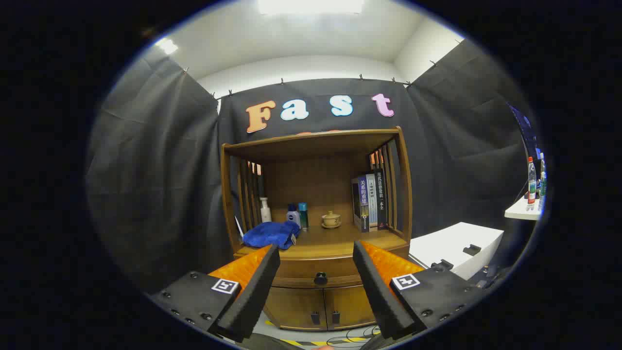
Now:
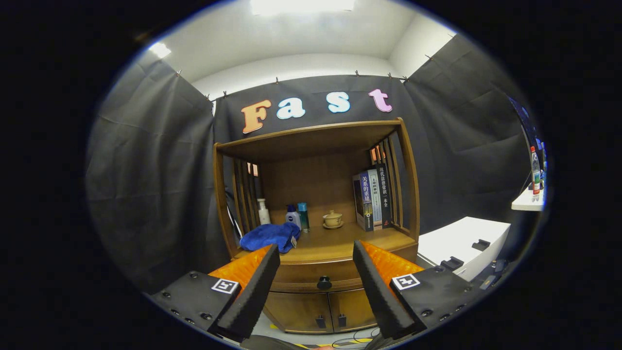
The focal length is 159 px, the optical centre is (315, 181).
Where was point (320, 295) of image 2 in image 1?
[316, 291]
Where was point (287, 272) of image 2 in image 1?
[286, 267]
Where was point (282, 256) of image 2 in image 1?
[282, 254]
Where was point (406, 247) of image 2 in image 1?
[397, 248]
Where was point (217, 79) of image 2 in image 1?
[223, 77]
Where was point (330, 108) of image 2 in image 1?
[333, 111]
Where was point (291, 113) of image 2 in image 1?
[294, 115]
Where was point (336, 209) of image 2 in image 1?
[334, 210]
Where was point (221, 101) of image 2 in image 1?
[226, 100]
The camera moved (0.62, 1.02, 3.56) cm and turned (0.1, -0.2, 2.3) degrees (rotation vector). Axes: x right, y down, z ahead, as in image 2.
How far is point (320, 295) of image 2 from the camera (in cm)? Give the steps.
Match in image 1: (316, 291)
Lens distortion: too large to triangulate
Depth ~ 36.8 cm
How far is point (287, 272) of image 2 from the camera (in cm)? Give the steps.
Match in image 1: (286, 267)
Lens distortion: too large to triangulate
Depth ~ 38.1 cm
